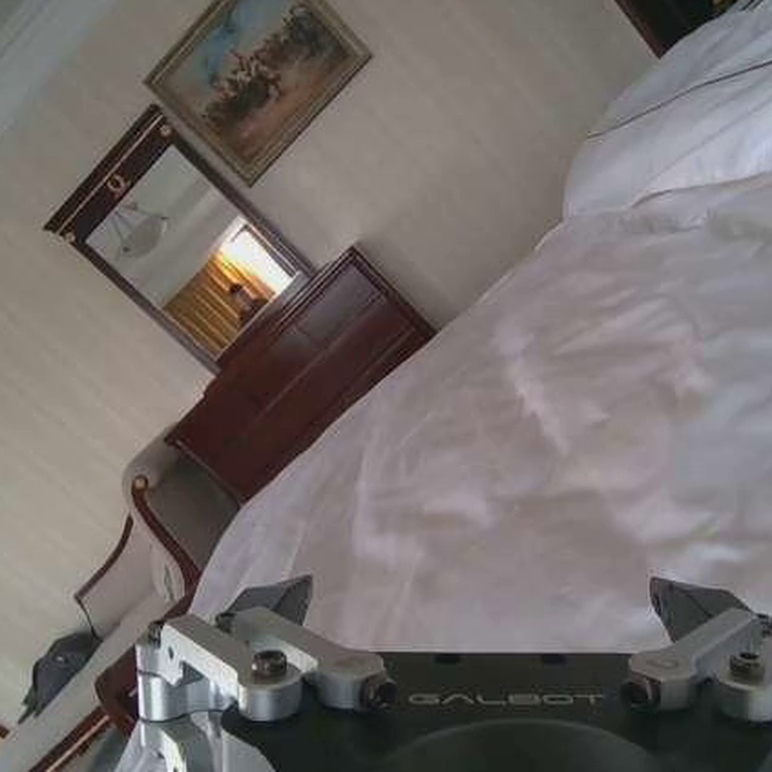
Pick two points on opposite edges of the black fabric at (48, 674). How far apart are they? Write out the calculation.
Actual span ≈ 45.1 cm
Edges: (24, 702), (88, 632)
Apparent span = √((88 − 24)² + (702 − 632)²) = 95 px
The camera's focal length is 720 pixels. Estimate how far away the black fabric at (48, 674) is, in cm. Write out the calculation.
Depth = focal length × actual span ÷ apparent span = 720 × 45.1 ÷ 95 = 341.8 cm
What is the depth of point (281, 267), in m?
3.320
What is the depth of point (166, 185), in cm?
317.3
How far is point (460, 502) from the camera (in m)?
0.702
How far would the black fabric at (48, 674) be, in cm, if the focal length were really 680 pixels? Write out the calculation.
Depth = focal length × actual span ÷ apparent span = 680 × 45.1 ÷ 95 = 322.8 cm
